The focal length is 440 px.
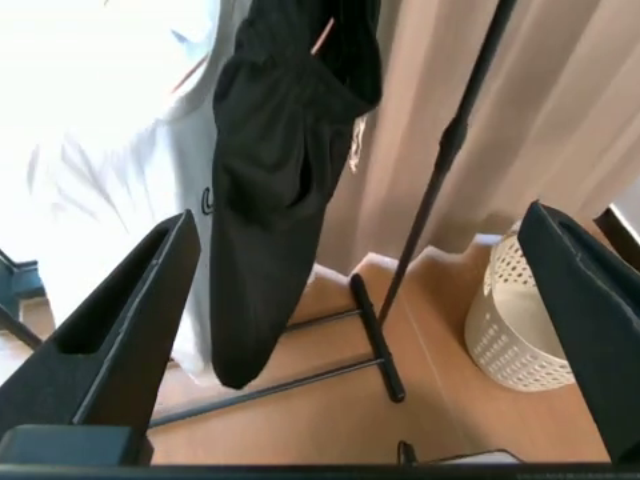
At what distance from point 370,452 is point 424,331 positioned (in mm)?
410

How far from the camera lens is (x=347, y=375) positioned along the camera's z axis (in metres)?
1.293

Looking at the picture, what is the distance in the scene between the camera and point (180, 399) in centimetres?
122.6

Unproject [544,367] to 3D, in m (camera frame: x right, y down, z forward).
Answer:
(0.592, 0.334, 1.122)

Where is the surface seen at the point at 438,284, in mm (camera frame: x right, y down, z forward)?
(409, 151, 1488)

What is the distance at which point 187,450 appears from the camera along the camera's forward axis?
1149 mm

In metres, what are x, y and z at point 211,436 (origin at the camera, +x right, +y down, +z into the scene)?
(-0.290, 0.528, 1.173)

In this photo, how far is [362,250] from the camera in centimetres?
133.6

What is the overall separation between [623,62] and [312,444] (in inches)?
44.61

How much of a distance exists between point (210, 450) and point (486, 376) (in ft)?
2.704

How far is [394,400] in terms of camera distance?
1.249 meters

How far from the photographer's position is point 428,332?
4.540 feet

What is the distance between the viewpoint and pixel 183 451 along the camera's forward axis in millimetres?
1146

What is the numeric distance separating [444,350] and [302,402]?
0.470 m

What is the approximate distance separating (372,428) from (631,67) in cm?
104.5

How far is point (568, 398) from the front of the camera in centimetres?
127.9

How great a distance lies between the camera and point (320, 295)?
4.715ft
